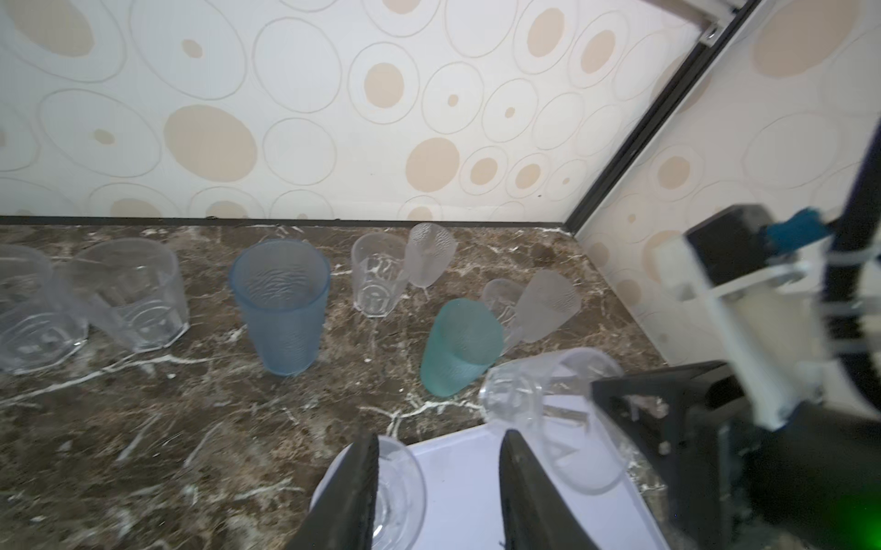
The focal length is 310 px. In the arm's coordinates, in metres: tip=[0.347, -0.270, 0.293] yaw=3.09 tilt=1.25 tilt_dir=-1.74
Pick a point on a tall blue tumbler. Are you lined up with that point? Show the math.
Tall blue tumbler: pixel (280, 273)
Going straight down, the gripper lands at: (337, 548)
Error right in the picture ≈ -0.110 m
Error up in the picture ≈ 0.197 m
Picture right, in the arm's axes = (cos(yaw), sin(yaw)) = (cos(3.09), sin(3.09)) = (-0.999, 0.052)
Picture up, in the arm's axes = (-sin(yaw), cos(yaw)) = (-0.052, -0.999)
Move = error right * picture right + error up * picture up = -0.110 * (-0.999, 0.052) + 0.197 * (-0.052, -0.999) = (0.100, -0.203) m
New position = tip + move = (0.347, -0.270) + (0.100, -0.203) = (0.447, -0.473) m
Distance to move = sqrt(0.100^2 + (-0.203)^2) = 0.226 m
Lined up (within 0.02 m)? 0.226 >= 0.02, so no
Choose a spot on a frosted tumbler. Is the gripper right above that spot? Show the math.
Frosted tumbler: pixel (466, 342)
Going straight down, the gripper lands at: (337, 548)
Error right in the picture ≈ 0.090 m
Error up in the picture ≈ 0.151 m
Picture right, in the arm's axes = (cos(yaw), sin(yaw)) = (cos(3.09), sin(3.09)) = (-0.999, 0.052)
Picture up, in the arm's axes = (-sin(yaw), cos(yaw)) = (-0.052, -0.999)
Move = error right * picture right + error up * picture up = 0.090 * (-0.999, 0.052) + 0.151 * (-0.052, -0.999) = (-0.098, -0.146) m
New position = tip + move = (0.347, -0.270) + (-0.098, -0.146) = (0.249, -0.416) m
Distance to move = sqrt((-0.098)^2 + (-0.146)^2) = 0.176 m
Lined up (within 0.02 m)? 0.176 >= 0.02, so no
